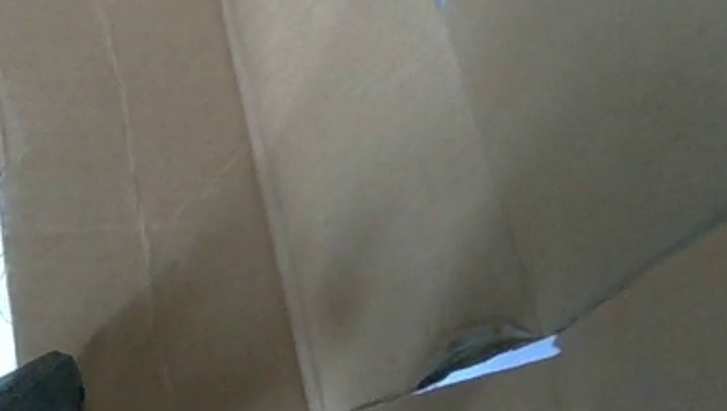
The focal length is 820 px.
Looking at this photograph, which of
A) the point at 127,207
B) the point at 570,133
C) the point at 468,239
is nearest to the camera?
the point at 570,133

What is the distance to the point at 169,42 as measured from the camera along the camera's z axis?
0.191m

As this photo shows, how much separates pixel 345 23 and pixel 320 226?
0.041m

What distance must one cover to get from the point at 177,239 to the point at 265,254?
0.020 m

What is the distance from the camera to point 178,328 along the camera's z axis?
16.4 centimetres

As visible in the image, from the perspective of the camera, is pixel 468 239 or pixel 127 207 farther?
pixel 127 207

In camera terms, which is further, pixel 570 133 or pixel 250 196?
pixel 250 196

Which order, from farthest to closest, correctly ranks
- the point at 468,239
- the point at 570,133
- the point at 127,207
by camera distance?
1. the point at 127,207
2. the point at 468,239
3. the point at 570,133

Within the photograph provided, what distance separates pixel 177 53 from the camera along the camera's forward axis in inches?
7.51

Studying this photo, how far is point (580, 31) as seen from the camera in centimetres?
11.4

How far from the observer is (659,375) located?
9.7 cm

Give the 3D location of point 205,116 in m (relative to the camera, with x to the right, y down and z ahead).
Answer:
(-0.036, -0.020, 0.188)

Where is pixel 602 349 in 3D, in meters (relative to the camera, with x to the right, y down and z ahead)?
(0.031, 0.019, 0.107)

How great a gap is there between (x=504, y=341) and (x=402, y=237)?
1.21 inches

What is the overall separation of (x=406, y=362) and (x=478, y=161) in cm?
4.1

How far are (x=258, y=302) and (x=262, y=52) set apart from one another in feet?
0.186

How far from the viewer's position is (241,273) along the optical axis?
17.6 centimetres

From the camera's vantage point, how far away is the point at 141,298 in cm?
16.3

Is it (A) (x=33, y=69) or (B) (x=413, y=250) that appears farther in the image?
(A) (x=33, y=69)

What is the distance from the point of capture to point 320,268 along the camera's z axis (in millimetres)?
171

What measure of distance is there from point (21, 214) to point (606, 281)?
11.2 centimetres

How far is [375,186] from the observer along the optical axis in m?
0.157

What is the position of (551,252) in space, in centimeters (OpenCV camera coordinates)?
(2.7, 0.7, 12.0)
